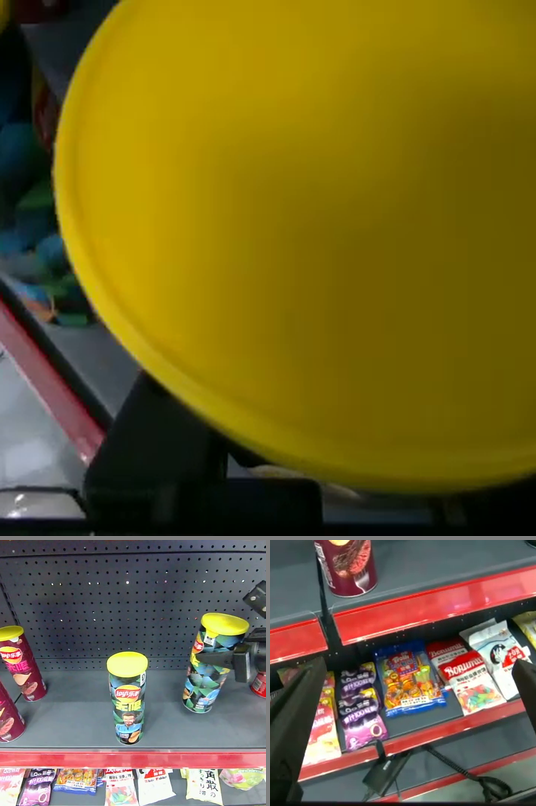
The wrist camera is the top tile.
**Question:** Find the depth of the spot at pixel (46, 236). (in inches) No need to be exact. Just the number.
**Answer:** 9

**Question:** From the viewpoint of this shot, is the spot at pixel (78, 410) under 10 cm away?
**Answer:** nope

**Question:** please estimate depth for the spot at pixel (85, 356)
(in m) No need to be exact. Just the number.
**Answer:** 0.31

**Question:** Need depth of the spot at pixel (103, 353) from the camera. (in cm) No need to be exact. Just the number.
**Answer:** 31

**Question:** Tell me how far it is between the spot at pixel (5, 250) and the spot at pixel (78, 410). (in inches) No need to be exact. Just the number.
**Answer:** 5

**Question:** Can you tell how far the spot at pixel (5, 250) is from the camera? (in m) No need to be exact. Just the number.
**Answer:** 0.22

